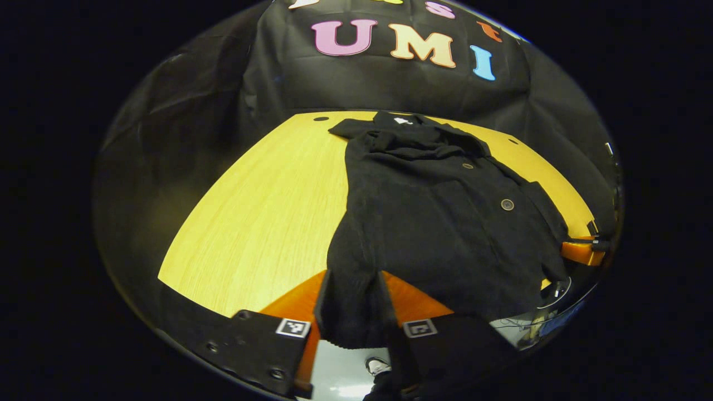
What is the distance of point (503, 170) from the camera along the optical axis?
0.823 feet

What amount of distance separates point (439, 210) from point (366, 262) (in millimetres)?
109

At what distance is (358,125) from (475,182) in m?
0.311

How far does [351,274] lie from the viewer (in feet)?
0.445

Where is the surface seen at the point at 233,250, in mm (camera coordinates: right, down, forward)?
(-133, 59, 150)

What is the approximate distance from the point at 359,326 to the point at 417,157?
274 mm

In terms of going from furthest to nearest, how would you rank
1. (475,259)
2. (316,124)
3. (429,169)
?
(316,124) → (429,169) → (475,259)

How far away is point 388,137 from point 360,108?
0.612 m

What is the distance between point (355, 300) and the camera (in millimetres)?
116

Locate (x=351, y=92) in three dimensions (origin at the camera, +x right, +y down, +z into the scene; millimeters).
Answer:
(-22, -596, 686)

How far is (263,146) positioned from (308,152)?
0.145m

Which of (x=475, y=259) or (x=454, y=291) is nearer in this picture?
(x=454, y=291)

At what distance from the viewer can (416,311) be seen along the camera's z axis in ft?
0.247

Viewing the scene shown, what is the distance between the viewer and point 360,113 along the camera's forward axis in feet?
1.911

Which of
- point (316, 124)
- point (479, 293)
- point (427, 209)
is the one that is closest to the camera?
point (479, 293)

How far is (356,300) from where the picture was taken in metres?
0.116

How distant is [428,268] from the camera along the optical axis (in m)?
0.135

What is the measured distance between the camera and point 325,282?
0.369 ft

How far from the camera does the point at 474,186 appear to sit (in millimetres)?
211

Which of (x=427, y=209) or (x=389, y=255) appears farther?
(x=427, y=209)

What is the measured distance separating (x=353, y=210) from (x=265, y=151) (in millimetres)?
282

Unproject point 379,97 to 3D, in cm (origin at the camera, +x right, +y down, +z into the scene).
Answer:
(11.1, -56.9, 70.1)

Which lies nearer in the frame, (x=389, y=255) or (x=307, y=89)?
(x=389, y=255)
